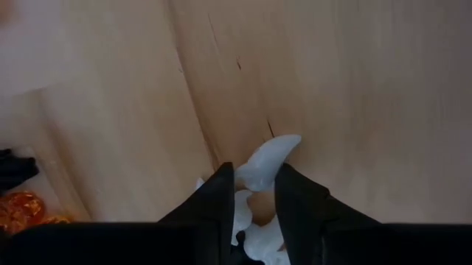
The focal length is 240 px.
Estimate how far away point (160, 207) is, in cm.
12.5
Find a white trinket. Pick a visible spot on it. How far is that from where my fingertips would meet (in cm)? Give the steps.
Where the fingertips would meet: pixel (259, 176), depth ≈ 11.0 cm
White trinket: pixel (266, 159), depth ≈ 10.7 cm
Ahead = object depth − fingertip depth = 10.7 − 11.0 = -0.3 cm
Right of the fingertips ≈ 0.3 cm
Down from the fingertips ≈ -0.8 cm
Total distance = √(ahead² + right² + down²) = √((-0.3)² + 0.3² + (-0.8)²) = 0.9 cm
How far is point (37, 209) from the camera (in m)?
0.130
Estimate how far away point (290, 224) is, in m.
0.086
